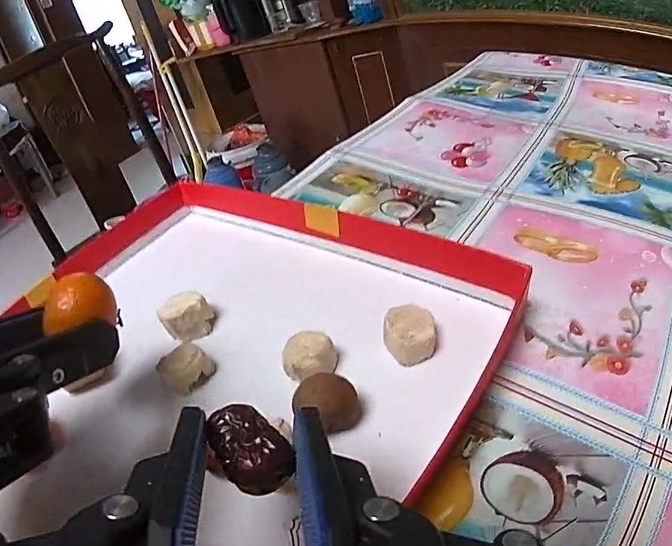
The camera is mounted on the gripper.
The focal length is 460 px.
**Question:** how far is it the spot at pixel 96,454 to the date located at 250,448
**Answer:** Approximately 0.114 m.

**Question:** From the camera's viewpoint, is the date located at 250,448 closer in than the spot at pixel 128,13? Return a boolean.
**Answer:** True

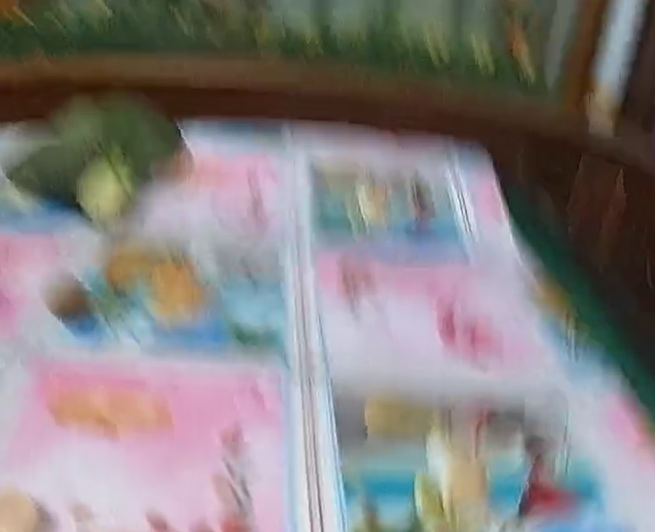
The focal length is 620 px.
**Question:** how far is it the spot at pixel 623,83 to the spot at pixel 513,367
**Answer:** Approximately 1.364 m.

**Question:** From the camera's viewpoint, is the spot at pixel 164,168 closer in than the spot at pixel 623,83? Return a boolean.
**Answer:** True

